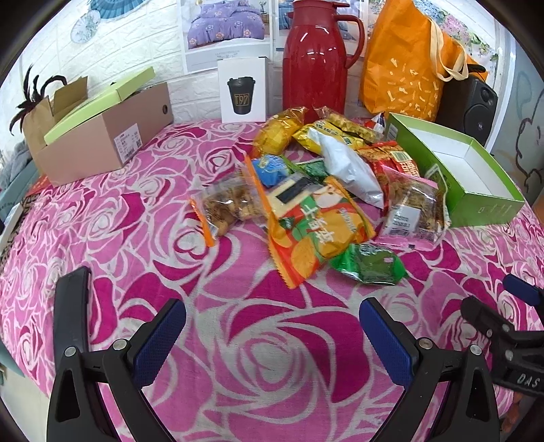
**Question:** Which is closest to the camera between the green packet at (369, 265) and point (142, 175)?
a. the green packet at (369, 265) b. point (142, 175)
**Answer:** a

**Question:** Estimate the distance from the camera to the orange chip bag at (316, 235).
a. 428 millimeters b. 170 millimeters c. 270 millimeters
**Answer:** b

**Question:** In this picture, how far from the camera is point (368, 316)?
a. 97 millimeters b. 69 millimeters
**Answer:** a

